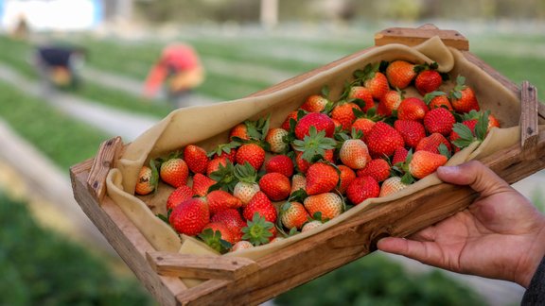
Check whether the red strawberry @ column 190, row 216 measures more than 20 mm from side to side.
Answer:
yes
How far off is the pile of strawberries from whoever took this picture, in mm?
Answer:
1076 mm
how long the strawberry @ column 315, row 123 is, in mm?
Answer:
38 mm
What distance is there between the strawberry @ column 315, row 123 and the red strawberry @ column 190, row 216, in mm?
Answer:
169 mm
Report the point-to-point distance between the pile of strawberries @ column 320, row 157 and the crate handle @ column 201, row 265. [mm]
Answer:
203 mm
Find the distance between the red strawberry @ column 190, row 216 and the camera. [mm]
Answer:
1008 mm
